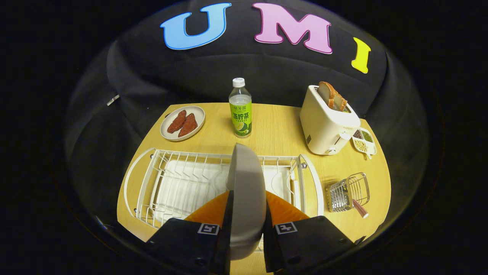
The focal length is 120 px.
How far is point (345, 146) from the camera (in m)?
0.367
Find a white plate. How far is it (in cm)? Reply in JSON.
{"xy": [192, 109], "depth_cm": 50.3}
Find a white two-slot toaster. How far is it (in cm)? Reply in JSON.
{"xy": [331, 125], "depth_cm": 25.0}
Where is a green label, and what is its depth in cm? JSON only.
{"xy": [241, 112], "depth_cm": 31.9}
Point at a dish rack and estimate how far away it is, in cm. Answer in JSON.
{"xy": [185, 177], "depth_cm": 31.2}
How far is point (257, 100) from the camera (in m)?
0.584
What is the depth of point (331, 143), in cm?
28.8
